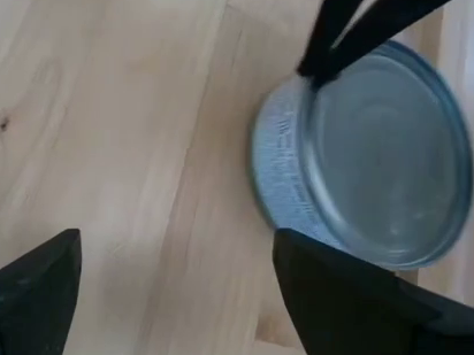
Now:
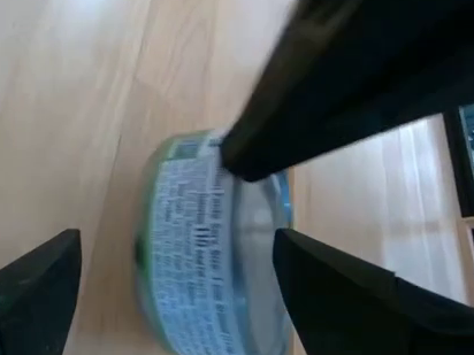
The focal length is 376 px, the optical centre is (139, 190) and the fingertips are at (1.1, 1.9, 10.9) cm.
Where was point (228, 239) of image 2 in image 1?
[298, 165]
